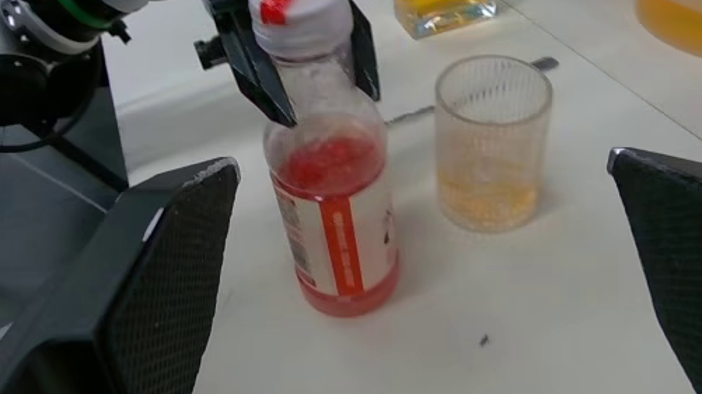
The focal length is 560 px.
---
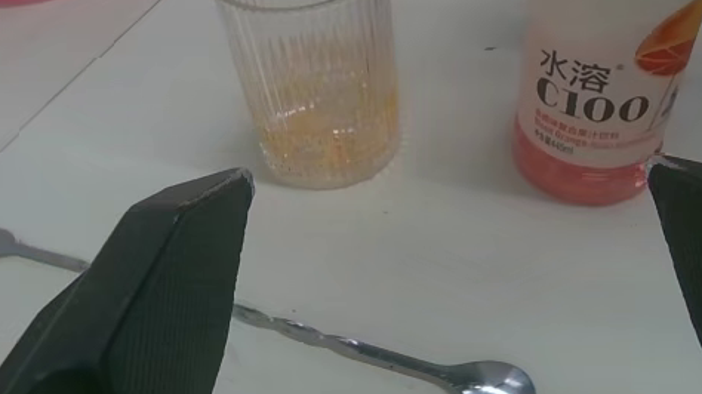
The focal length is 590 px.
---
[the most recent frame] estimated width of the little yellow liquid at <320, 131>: 6.5 centimeters
